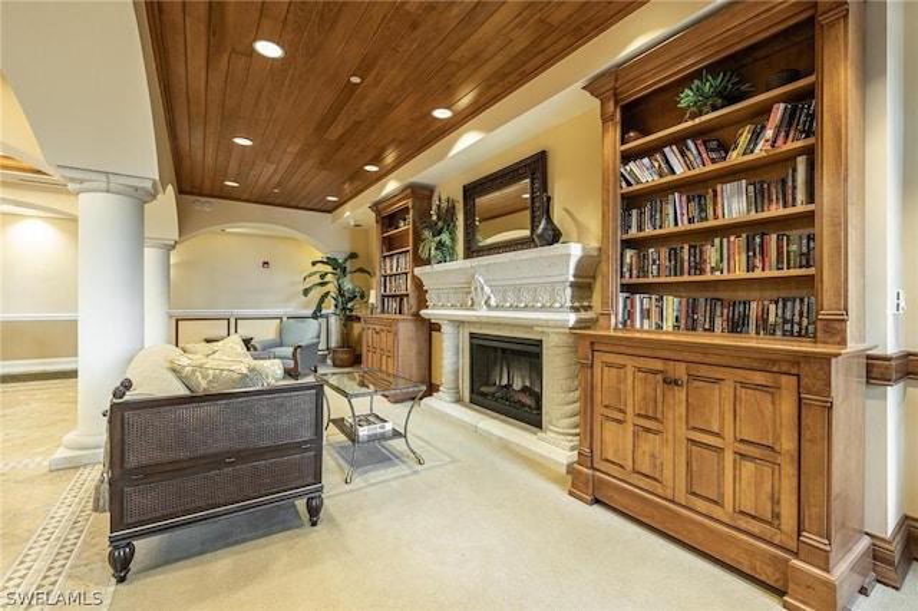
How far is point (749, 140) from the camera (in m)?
2.039
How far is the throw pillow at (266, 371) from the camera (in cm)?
235.0
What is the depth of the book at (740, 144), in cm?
207.4
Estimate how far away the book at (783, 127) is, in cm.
190.8
